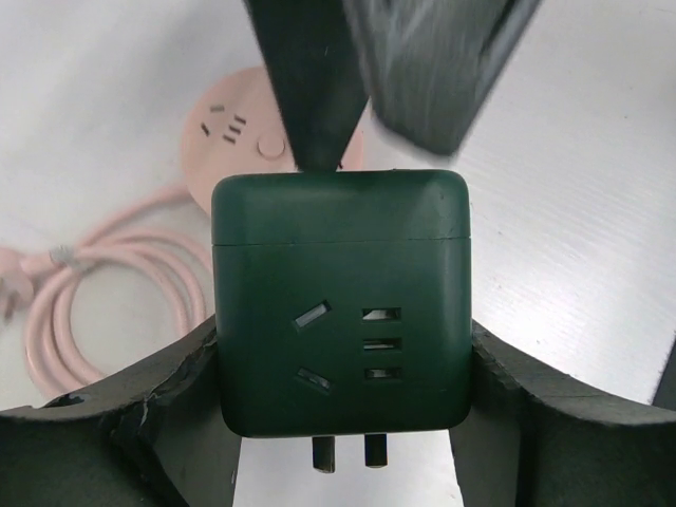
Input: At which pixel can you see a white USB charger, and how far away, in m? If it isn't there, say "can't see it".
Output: can't see it
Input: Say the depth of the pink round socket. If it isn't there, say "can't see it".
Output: 0.282 meters.
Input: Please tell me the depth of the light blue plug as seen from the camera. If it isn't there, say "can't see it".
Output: can't see it
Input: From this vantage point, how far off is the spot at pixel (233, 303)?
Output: That's 0.098 meters.
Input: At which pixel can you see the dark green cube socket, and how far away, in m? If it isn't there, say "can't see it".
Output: (342, 306), 0.098 meters
